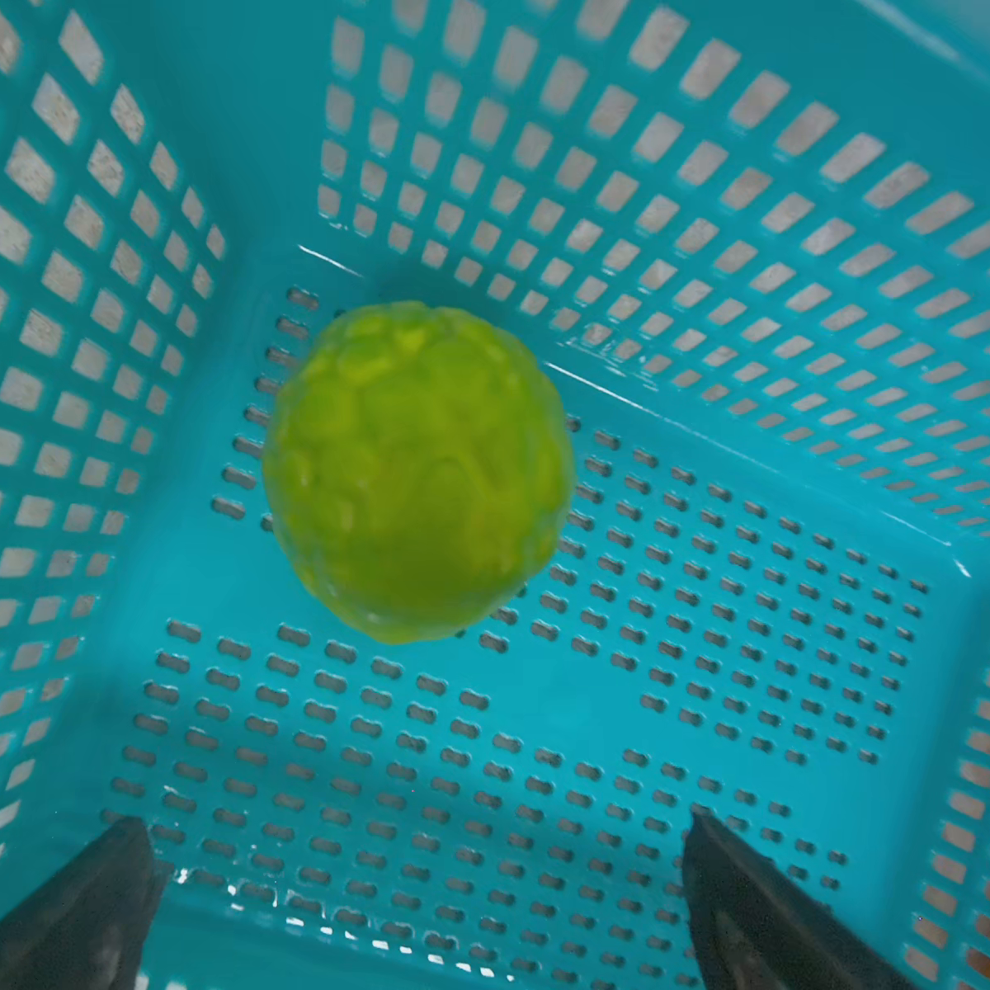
If the end effector should aim straight at the blue basket @ (767, 403), what in-plane move is needed (inches)? Use signs: + is right and down. (4.1, -1.7)
